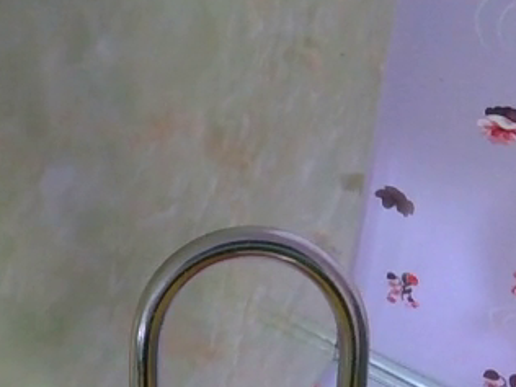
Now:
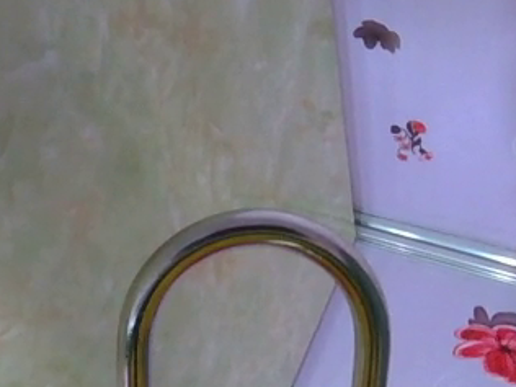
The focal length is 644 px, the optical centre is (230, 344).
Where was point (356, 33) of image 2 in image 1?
[377, 193]
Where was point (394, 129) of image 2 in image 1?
[390, 276]
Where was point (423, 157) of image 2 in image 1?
[410, 304]
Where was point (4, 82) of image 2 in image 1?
[137, 227]
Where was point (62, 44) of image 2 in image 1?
[182, 200]
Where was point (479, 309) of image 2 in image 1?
out of view
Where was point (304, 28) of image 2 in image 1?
[343, 189]
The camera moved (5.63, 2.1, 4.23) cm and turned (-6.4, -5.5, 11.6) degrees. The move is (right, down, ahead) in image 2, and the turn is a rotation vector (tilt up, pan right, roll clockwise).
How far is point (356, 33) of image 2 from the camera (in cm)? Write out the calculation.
Match in image 1: (377, 193)
Lens distortion: small
Corrected for the turn = (377, 193) rotated by (6.4, 5.5, -11.6) degrees = (407, 75)
Shift in x = 407 - 356 = 51 px
Pixels from centre = 407 - 230 = 177 px
Depth = (focal length · move right - pixels from centre · move ahead) / shift = (644 · 5.63 - 177 · 4.23) / 51 = (3625.72 - 748.71) / 51 = 2877.01 / 51 = 56.4 cm
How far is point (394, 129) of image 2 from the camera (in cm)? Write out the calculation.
Match in image 1: (390, 276)
Lens distortion: small
Corrected for the turn = (390, 276) rotated by (6.4, 5.5, -11.6) degrees = (436, 160)
Shift in x = 436 - 394 = 42 px
Pixels from centre = 436 - 230 = 206 px
Depth = (focal length · move right - pixels from centre · move ahead) / shift = (644 · 5.63 - 206 · 4.23) / 42 = (3625.72 - 871.38) / 42 = 2754.34 / 42 = 65.6 cm
